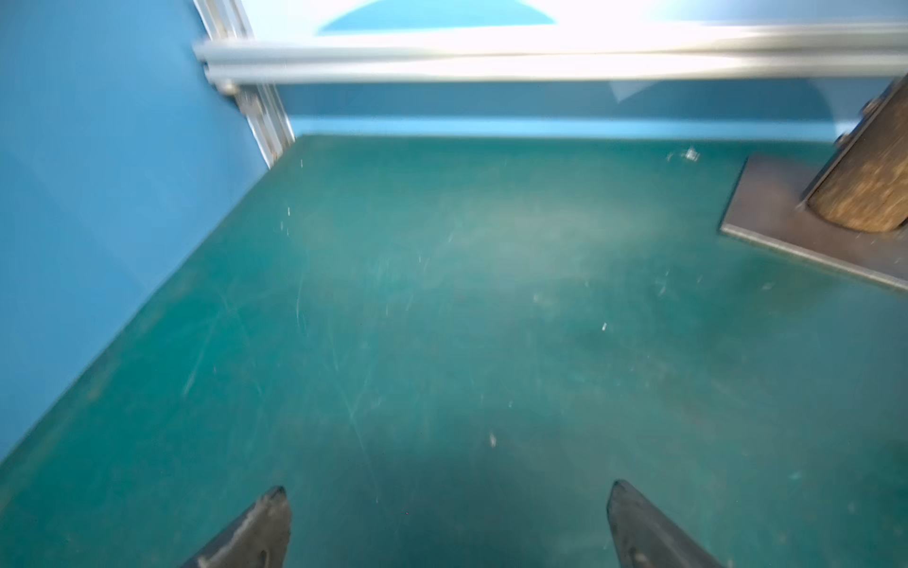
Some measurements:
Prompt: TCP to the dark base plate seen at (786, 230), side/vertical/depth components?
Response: right by 0.252 meters, up by 0.029 meters and forward by 0.173 meters

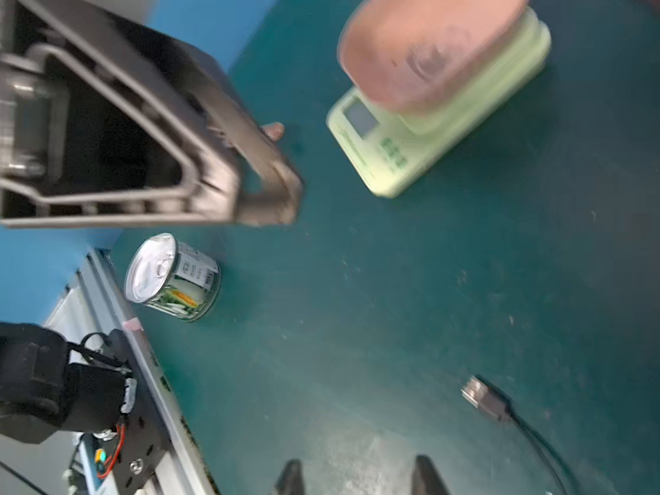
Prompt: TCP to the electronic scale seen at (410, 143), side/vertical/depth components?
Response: right by 0.051 meters, up by 0.021 meters and forward by 0.293 meters

